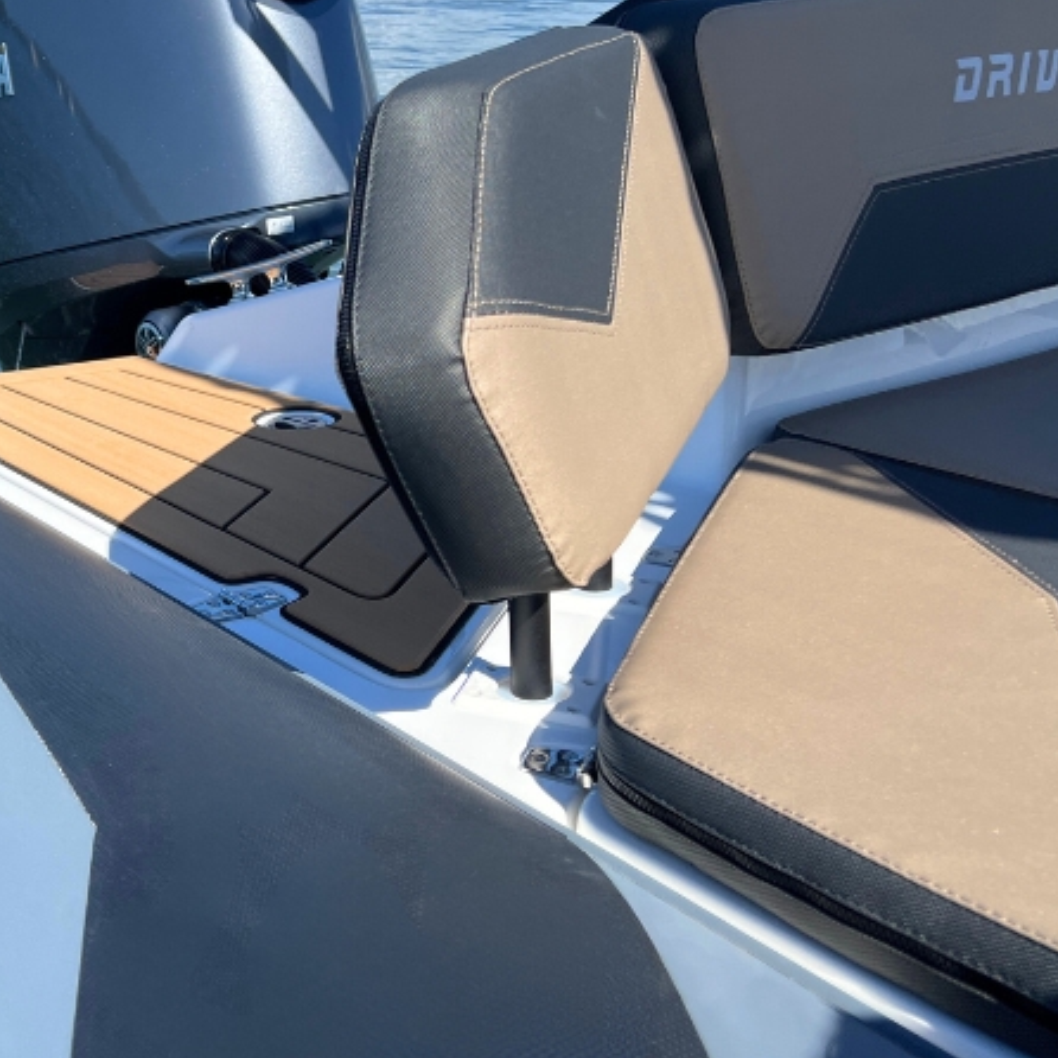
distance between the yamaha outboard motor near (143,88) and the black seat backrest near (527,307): 1.6 m
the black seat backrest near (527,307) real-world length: 0.4 m
